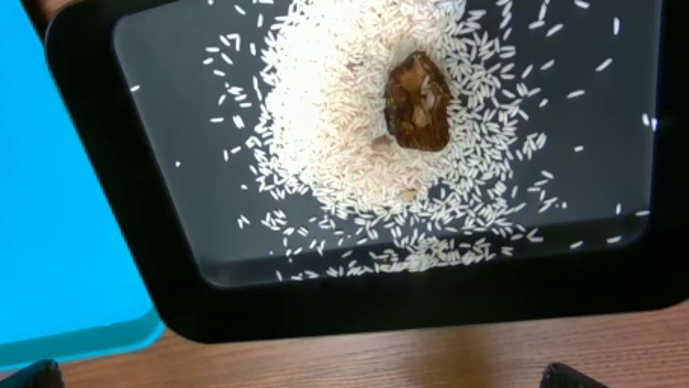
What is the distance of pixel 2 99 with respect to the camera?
0.858 feet

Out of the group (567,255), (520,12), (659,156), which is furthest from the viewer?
(567,255)

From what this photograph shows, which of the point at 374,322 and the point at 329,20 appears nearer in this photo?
the point at 329,20

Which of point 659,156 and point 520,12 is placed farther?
point 659,156

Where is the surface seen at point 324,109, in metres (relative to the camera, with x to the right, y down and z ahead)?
(-0.010, -0.042, 0.246)

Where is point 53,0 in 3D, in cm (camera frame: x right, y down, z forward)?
(-14.7, -9.8, 23.8)

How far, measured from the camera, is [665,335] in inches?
11.28

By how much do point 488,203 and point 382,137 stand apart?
6.6cm

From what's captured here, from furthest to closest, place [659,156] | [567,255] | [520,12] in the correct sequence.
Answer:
[567,255] → [659,156] → [520,12]

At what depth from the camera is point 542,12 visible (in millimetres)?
221

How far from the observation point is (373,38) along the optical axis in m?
0.230

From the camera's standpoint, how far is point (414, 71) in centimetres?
21.9

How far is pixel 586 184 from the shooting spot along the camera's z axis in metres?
0.253

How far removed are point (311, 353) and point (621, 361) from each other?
18.5 centimetres

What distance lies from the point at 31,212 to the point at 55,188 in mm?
29

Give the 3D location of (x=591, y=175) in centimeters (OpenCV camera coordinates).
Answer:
(11.9, -0.9, 25.0)

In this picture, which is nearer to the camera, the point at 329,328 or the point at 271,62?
the point at 271,62

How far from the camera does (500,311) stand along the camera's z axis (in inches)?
10.21

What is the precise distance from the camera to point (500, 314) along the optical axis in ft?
0.846

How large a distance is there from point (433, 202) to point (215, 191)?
0.120 meters

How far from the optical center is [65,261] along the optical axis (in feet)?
1.006

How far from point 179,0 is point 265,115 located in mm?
68

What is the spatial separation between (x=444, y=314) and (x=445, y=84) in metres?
0.119
